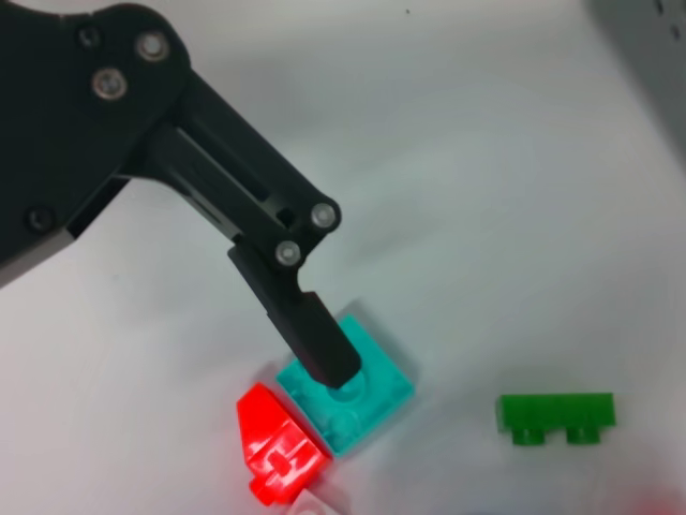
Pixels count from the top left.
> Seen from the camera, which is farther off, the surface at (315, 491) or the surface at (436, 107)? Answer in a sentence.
Of the surface at (315, 491) and the surface at (436, 107), the one sitting further away is the surface at (436, 107).
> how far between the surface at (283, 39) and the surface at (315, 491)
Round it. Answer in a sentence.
The surface at (315, 491) lies at a distance from the surface at (283, 39) of about 0.17 m.
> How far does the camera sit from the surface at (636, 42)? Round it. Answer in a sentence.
From where the picture was taken, the surface at (636, 42) is about 0.22 m away.
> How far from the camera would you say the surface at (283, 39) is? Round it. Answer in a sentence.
The surface at (283, 39) sits 0.26 m from the camera.
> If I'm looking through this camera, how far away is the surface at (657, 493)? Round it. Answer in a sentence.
The camera sees the surface at (657, 493) at a depth of 0.19 m.
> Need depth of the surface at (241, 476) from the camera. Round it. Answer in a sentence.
The distance from the camera to the surface at (241, 476) is 0.20 m.
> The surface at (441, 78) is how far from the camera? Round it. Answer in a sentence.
The camera is separated from the surface at (441, 78) by 0.24 m.
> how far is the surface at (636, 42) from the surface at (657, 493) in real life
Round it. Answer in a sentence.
The 3D distance between the surface at (657, 493) and the surface at (636, 42) comes to 0.14 m.
